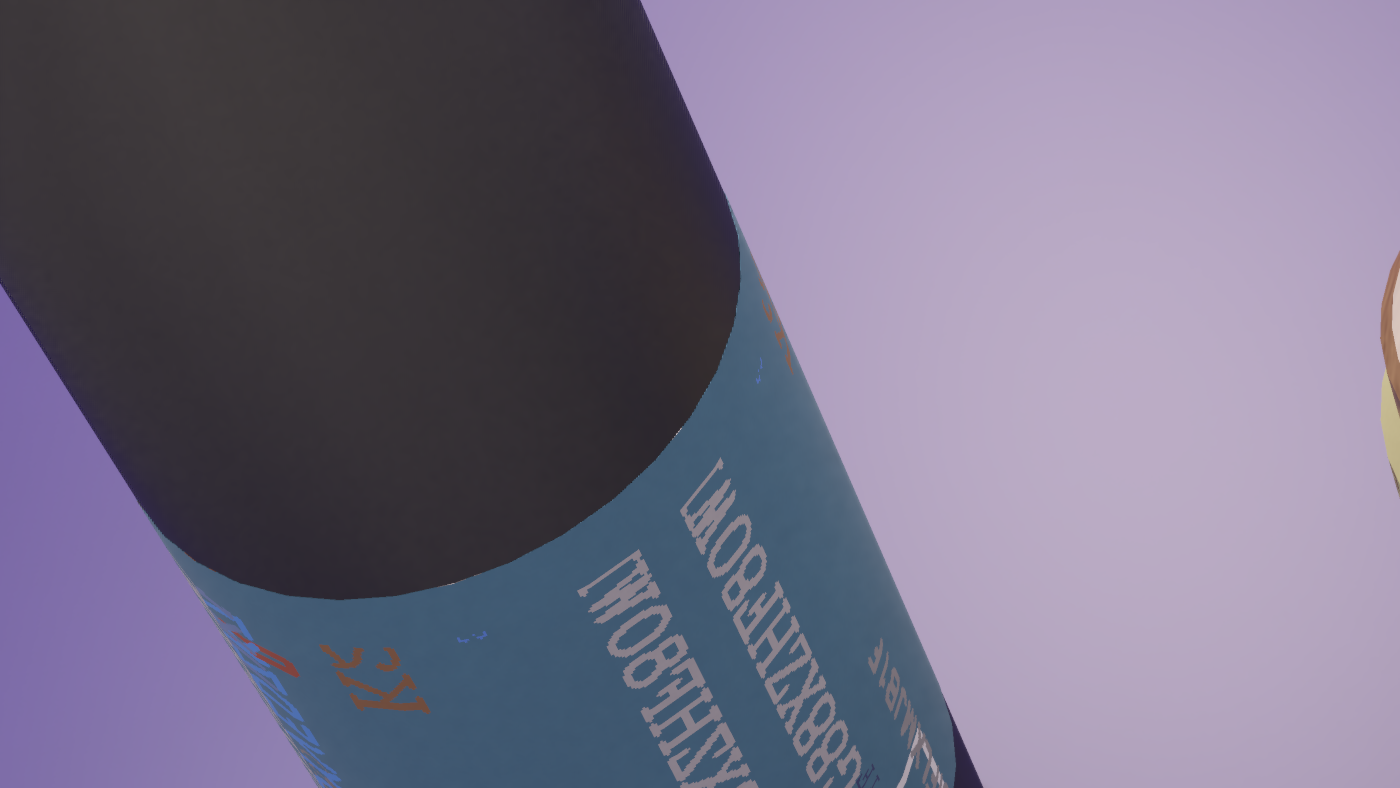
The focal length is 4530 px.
In this photo, does point [955, 774] lie less than 1.4 m from the point the shot was taken from? Yes or no?
yes

Give me the range from the camera to point [708, 537].
approx. 0.592 m

From this vantage point, how far off is point [284, 749]?
approx. 0.769 m

What's the depth of point [478, 638] in this frame?
approx. 0.582 m

